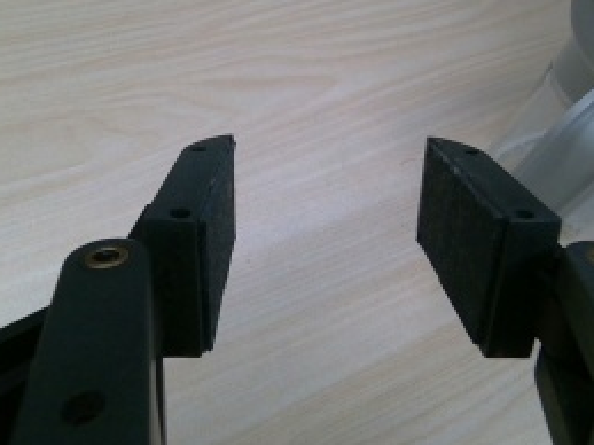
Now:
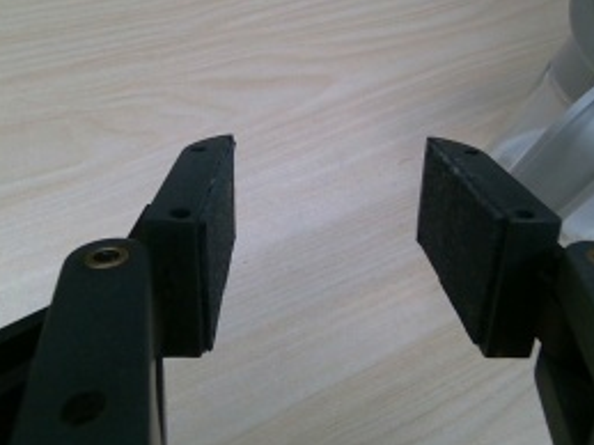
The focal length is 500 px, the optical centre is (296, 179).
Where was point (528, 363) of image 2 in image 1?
[528, 363]
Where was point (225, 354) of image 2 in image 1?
[226, 353]
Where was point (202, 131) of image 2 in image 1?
[205, 131]
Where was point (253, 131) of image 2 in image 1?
[255, 132]
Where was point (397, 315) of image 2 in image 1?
[399, 314]
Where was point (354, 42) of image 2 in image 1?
[356, 43]
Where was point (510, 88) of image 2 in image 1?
[511, 89]
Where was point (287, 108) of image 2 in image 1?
[290, 109]
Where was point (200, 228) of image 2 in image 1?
on the gripper
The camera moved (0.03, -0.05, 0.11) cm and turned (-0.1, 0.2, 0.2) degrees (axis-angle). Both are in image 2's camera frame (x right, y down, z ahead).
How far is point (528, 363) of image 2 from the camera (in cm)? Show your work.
In image 1: (528, 363)
Lens distortion: small
Without the rotation = (528, 363) rotated by (0.1, -0.2, -0.2) degrees = (526, 361)
Disparity in x = 526 - 528 = -2 px, too small to triangulate
Depth ≈ 18.7 cm
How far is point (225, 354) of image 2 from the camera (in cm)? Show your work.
In image 1: (226, 353)
Lens distortion: small
Without the rotation = (226, 353) rotated by (0.1, -0.2, -0.2) degrees = (225, 352)
Disparity in y = 352 - 354 = -2 px, too small to triangulate
Depth ≈ 17.5 cm
